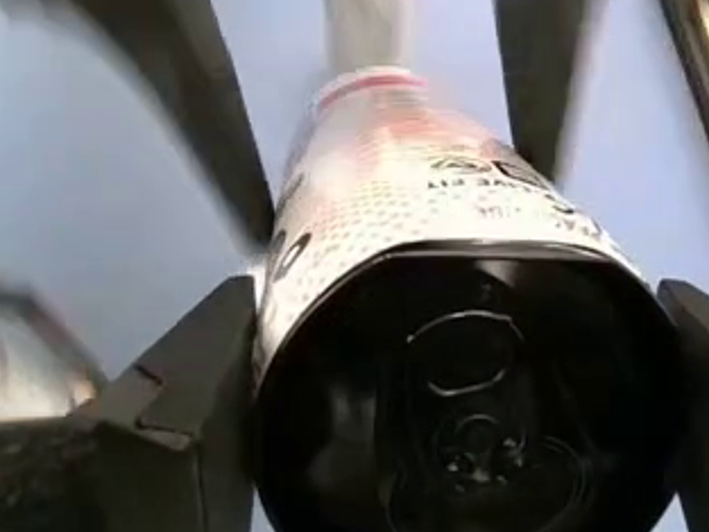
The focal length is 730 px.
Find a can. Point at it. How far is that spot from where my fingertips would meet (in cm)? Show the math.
Where the fingertips would meet: at (472, 314), depth ~ 10.9 cm
Can: at (470, 406), depth ~ 8.6 cm
Ahead = object depth - fingertip depth = 8.6 - 10.9 = -2.3 cm
Right of the fingertips ~ -0.2 cm
Down from the fingertips ~ 0.7 cm
Total distance = sqrt(ahead**2 + right**2 + down**2) = sqrt((-2.3)**2 + (-0.2)**2 + 0.7**2) = 2.4 cm
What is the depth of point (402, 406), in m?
0.086
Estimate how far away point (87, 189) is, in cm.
47.1
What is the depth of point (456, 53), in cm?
55.8
